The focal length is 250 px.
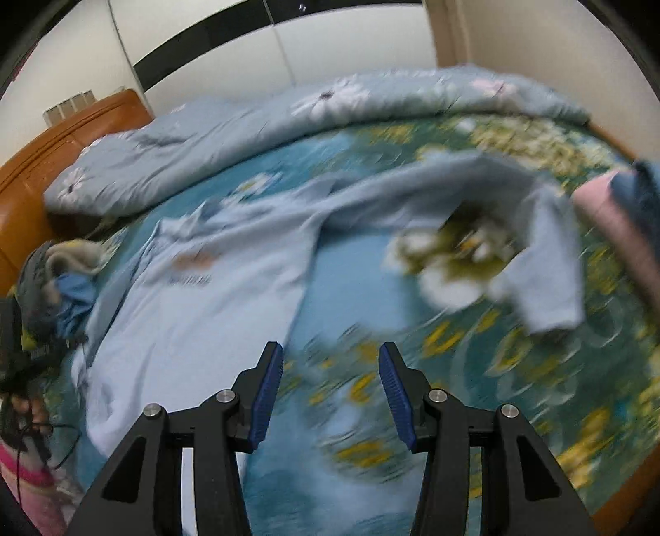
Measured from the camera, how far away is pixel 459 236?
21.8 centimetres

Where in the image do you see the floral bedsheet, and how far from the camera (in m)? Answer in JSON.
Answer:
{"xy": [474, 371], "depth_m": 0.143}

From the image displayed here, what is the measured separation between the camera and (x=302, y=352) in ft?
0.622

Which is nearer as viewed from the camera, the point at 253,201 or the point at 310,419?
the point at 310,419

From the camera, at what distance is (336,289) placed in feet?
0.721

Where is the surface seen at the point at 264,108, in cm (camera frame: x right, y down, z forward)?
(-20.1, -54.3, 62.9)

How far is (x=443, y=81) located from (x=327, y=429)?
0.753 meters

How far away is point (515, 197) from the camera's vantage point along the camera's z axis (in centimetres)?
18.4

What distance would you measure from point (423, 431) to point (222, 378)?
17.9cm

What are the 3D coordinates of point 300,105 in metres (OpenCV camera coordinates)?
(-0.070, -0.438, 0.510)

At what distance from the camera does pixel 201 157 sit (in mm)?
533

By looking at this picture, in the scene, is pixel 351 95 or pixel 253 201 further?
pixel 351 95

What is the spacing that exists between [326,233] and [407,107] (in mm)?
426

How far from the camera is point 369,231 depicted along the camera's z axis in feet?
0.834

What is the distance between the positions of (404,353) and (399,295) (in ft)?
0.165

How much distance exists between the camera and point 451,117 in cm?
43.8

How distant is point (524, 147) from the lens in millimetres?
304

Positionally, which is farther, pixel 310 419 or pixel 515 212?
pixel 515 212
